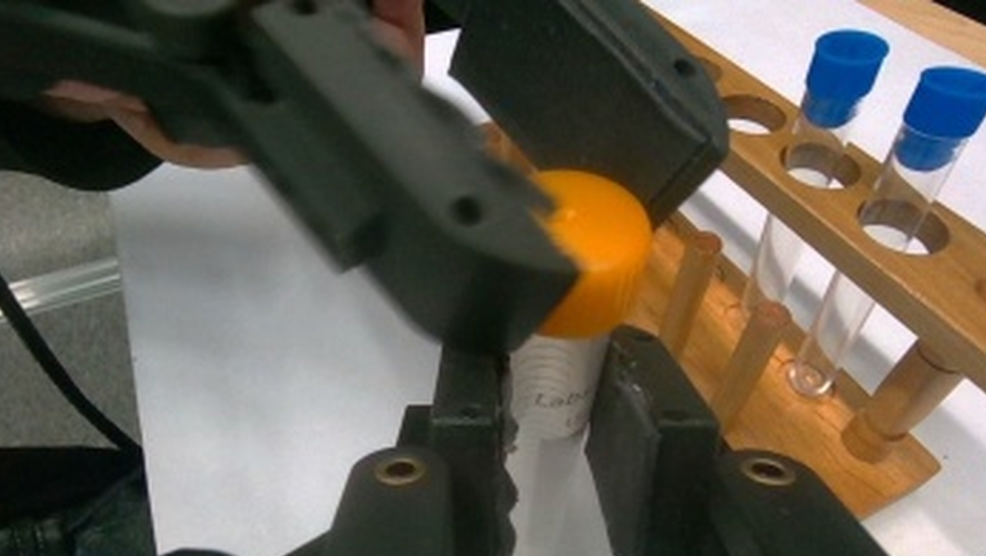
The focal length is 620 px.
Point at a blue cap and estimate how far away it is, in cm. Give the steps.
Position in the image: (850, 49)
Edges: (809, 63), (868, 90)
Apparent size = √((868 - 809)² + (90 - 63)²) = 65 px
True size ≈ 1.6 cm
Depth = focal length · true size / apparent size = 620 · 1.6 / 65 = 15.3 cm
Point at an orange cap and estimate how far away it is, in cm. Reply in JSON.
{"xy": [599, 223], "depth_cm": 6.6}
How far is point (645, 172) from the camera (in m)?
0.08
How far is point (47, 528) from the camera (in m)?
0.27
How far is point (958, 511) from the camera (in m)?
0.20
